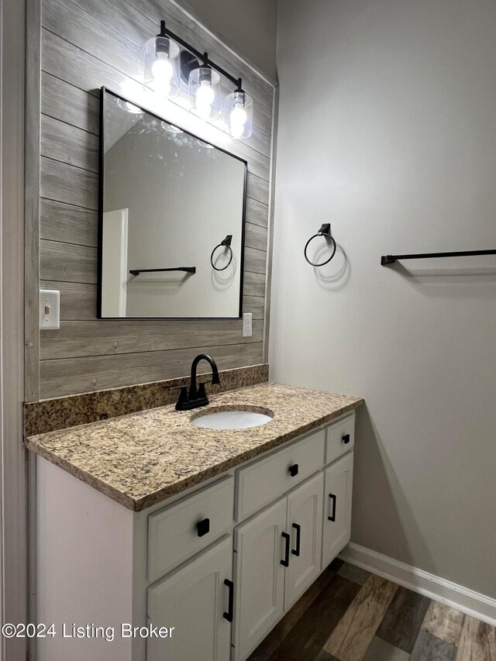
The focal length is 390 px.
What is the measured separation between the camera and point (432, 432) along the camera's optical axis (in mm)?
1669

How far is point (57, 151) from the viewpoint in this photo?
119cm

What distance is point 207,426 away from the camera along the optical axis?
1520 mm

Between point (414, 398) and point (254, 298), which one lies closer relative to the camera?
point (414, 398)

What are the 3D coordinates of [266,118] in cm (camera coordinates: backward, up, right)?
(-202, 109, 9)

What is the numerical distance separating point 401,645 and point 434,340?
1145 millimetres

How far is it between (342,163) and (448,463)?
142 cm

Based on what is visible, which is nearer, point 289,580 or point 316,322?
point 289,580

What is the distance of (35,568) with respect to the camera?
1198 mm

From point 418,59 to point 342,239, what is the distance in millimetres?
793

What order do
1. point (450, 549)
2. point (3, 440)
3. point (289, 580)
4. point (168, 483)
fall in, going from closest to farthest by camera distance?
point (168, 483), point (3, 440), point (289, 580), point (450, 549)

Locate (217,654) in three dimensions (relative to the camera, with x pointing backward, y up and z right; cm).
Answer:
(-110, -91, -9)

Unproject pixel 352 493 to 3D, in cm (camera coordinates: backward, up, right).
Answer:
(-187, -77, 50)

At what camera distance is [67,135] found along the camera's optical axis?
3.99ft

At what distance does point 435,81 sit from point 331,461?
64.2 inches

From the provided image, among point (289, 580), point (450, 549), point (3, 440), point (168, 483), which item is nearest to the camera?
point (168, 483)

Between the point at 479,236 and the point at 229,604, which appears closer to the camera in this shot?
the point at 229,604

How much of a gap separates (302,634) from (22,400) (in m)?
1.32

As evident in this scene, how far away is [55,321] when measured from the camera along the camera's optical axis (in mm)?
1215

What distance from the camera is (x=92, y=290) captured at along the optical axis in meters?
1.32

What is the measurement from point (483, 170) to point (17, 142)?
1.62m

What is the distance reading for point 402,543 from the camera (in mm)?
1749

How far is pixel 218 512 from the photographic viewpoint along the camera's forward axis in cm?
108
